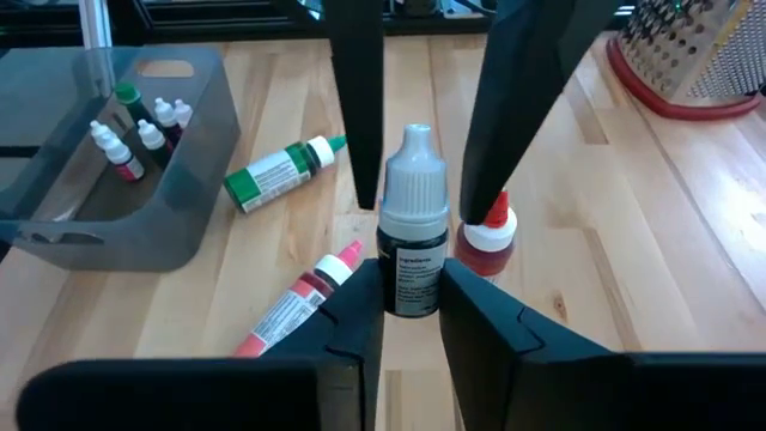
If the camera were pointing due south, would the white bottle at <128, 167> be west or east of the small red-capped bottle at <485, 240>?
East.
If something were placed exactly halfway between the small dropper bottle at <415, 204> and the white bottle at <128, 167>, would it appear to the right of the small dropper bottle at <415, 204>?
No.
If the camera focused exactly on the white bottle at <128, 167>, would the small red-capped bottle at <485, 240> be blurred because it lies in front of the focus or behind the focus?
In front of the focus.
Which direction should the small red-capped bottle at <485, 240> be pushed, away from the camera or toward the camera, so it ends up the same distance from the lens as the white bottle at <128, 167>?
Away from the camera.
